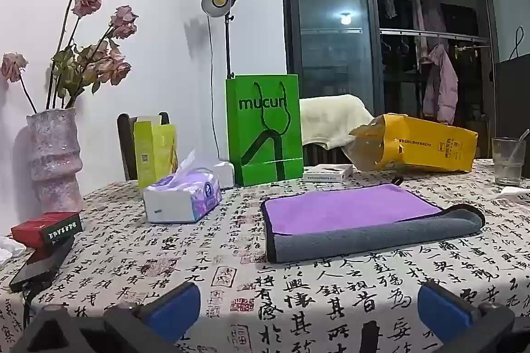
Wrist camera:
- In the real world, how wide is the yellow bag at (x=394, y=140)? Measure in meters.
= 0.115
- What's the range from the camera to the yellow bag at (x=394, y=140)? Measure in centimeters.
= 73.3
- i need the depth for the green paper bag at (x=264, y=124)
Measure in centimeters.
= 81.8
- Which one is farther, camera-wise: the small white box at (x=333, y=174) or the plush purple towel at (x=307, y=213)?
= small white box
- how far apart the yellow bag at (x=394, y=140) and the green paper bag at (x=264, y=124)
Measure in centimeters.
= 31.3
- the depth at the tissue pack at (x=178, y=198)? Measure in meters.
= 0.531
